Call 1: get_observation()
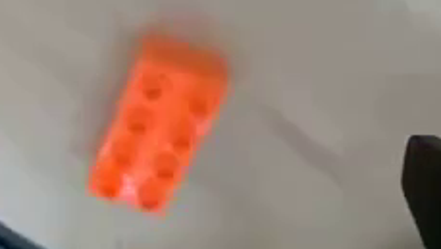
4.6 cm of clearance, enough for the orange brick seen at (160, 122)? yep
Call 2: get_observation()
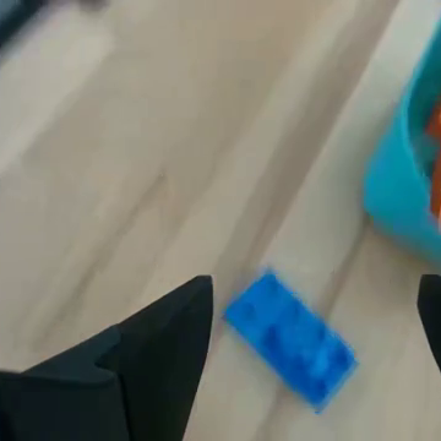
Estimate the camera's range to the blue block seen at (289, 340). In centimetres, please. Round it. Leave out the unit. 18
